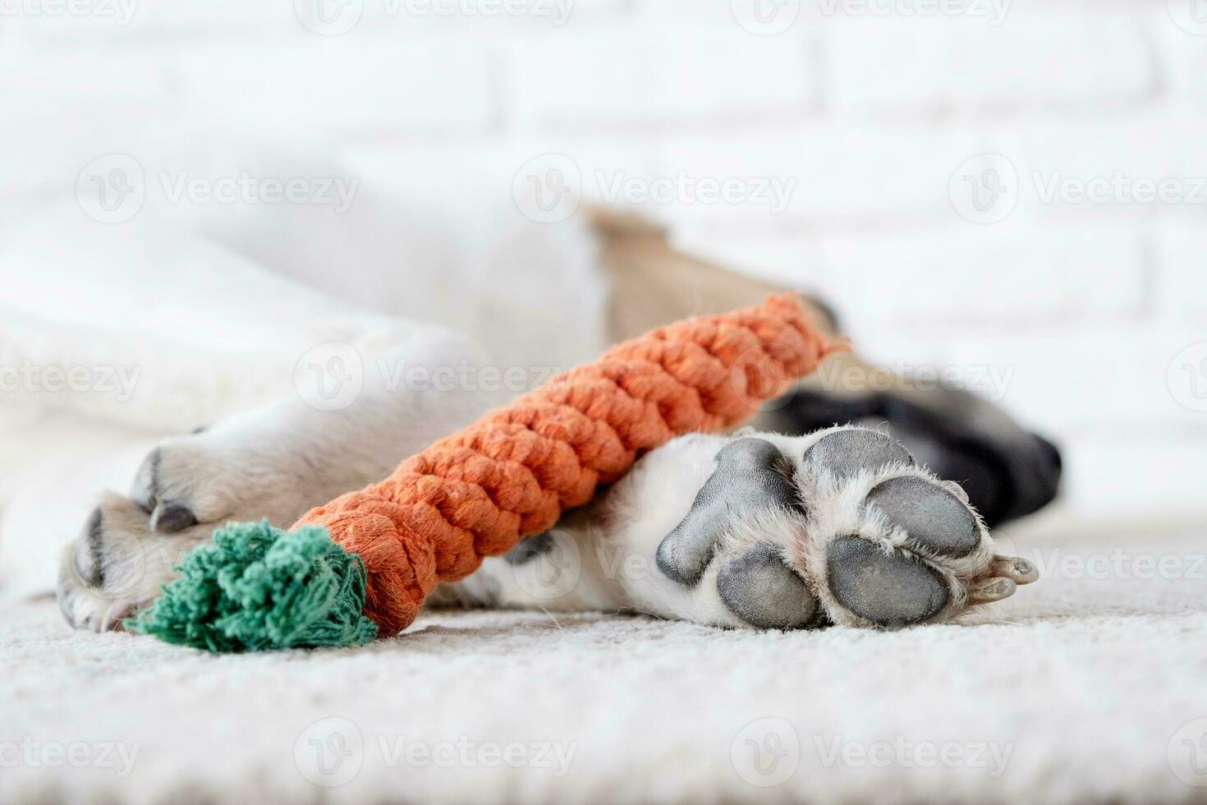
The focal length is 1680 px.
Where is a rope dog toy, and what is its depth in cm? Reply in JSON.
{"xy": [478, 486], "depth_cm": 41.9}
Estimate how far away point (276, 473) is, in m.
0.477
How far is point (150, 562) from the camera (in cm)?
45.1
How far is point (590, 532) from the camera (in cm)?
46.5
